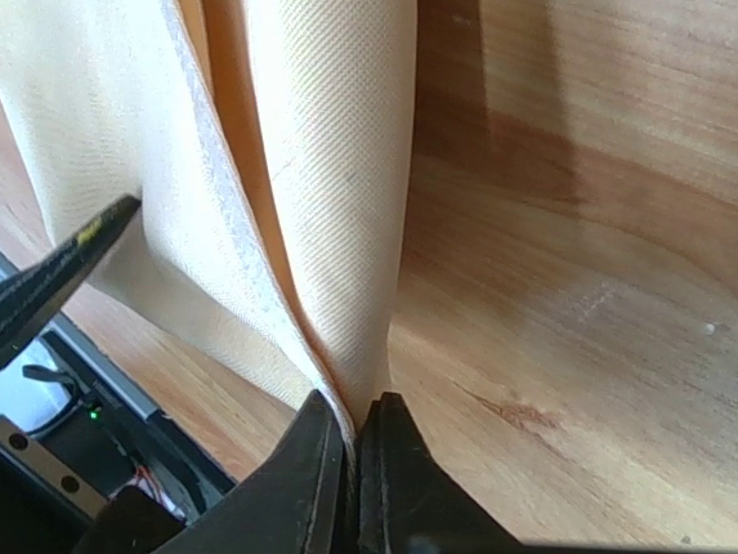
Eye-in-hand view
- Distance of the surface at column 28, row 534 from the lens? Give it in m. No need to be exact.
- About 0.23 metres from the camera.
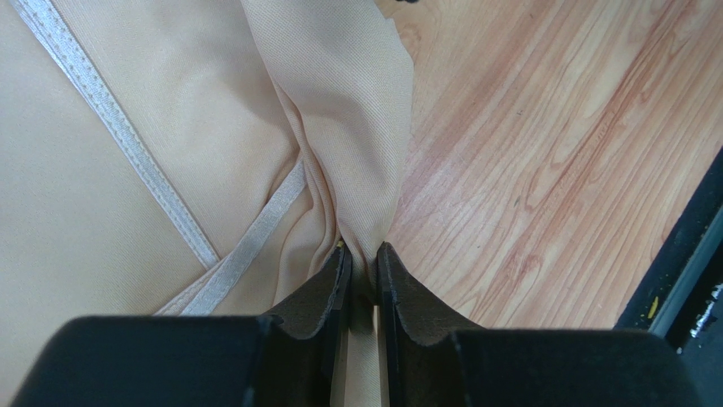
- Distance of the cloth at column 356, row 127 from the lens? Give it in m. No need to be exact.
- About 0.12 metres from the camera.
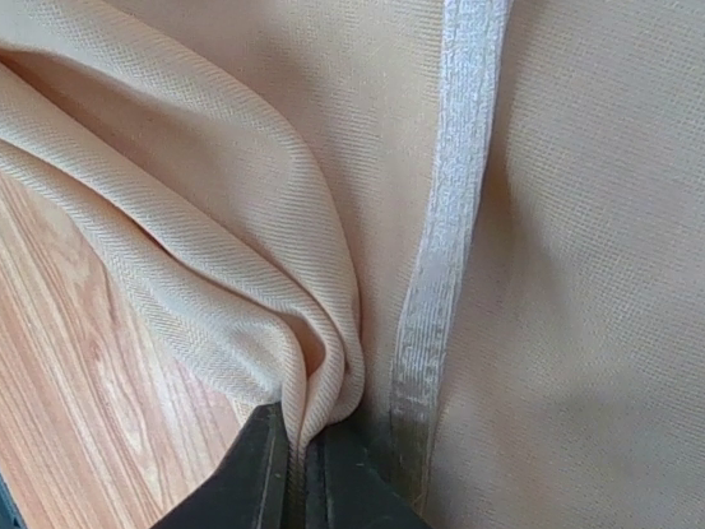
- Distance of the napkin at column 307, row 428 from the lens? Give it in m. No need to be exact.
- About 0.12 metres from the camera.
